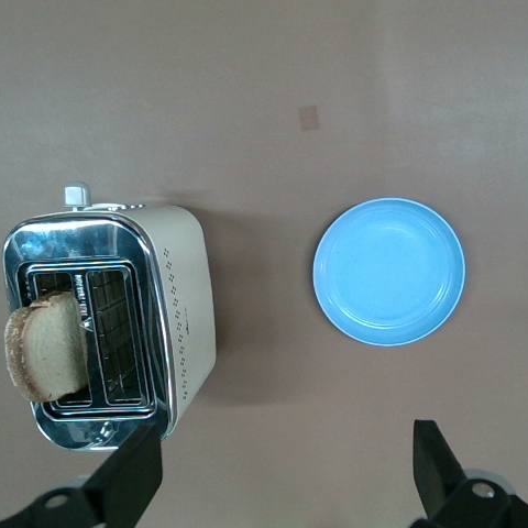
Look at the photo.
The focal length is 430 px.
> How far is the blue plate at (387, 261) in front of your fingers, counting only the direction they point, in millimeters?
412
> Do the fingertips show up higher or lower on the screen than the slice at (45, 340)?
Lower.
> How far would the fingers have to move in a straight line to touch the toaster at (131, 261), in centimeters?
29.6
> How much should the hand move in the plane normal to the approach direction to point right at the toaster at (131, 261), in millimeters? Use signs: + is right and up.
(-165, 48)
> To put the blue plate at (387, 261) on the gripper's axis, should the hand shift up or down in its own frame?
up
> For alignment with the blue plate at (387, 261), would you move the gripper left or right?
right
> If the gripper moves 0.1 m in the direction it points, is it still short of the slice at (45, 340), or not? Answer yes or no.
Yes.
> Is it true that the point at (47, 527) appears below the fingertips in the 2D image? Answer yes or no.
Yes.
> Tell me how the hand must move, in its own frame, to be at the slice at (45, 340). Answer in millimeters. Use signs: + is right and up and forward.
(-243, -25, 228)
